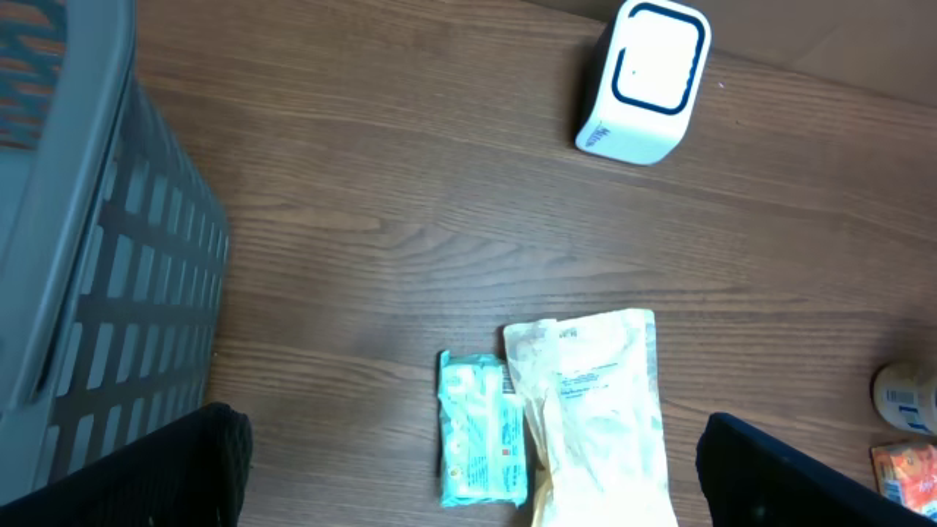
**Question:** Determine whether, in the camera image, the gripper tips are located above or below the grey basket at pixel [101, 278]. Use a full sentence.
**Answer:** The gripper tips appear below the grey basket at pixel [101, 278] in the camera image.

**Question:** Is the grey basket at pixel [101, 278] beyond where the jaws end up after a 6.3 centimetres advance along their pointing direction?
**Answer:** Yes.

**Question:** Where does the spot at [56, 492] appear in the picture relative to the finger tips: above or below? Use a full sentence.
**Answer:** In the picture, the spot at [56, 492] is below the finger tips.

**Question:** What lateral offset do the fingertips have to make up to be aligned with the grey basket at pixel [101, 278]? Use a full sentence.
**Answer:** The lateral offset of the grey basket at pixel [101, 278] from the gripper fingertips is 13.9 centimetres left.

